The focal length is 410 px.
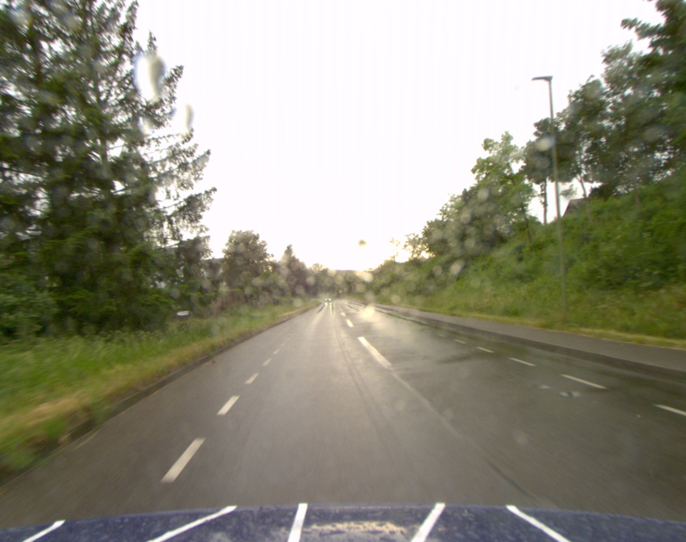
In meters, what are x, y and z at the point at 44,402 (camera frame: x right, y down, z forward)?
(-4.11, 1.81, 5.08)

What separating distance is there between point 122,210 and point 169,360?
4.93m

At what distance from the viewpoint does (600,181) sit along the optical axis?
142ft

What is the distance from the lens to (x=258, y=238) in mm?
65406

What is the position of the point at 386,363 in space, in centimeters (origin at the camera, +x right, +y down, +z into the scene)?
(97, 218, 954)

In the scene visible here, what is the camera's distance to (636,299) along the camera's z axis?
43.4 feet

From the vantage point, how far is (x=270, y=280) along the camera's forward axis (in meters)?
52.9

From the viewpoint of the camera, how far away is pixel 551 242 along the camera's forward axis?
26331 millimetres

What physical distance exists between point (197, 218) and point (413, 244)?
55455 mm

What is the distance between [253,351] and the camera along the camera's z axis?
1242cm

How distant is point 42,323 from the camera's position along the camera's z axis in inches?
369

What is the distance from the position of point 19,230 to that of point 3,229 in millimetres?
2095

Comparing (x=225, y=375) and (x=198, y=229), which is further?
(x=198, y=229)

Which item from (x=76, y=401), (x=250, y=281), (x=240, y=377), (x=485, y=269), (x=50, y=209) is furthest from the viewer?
(x=250, y=281)

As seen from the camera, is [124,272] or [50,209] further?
[50,209]

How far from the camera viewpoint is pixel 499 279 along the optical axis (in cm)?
2591

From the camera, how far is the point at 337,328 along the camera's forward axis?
66.7 ft

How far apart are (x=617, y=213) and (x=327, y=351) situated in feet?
65.9

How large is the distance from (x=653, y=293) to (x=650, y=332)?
8.15 ft

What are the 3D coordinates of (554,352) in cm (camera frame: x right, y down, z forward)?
(505, 201, 1030)

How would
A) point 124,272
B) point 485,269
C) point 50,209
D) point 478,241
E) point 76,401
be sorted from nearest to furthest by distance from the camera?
1. point 76,401
2. point 124,272
3. point 50,209
4. point 485,269
5. point 478,241

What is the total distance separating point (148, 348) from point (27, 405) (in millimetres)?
4128

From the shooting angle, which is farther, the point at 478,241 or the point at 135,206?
the point at 478,241
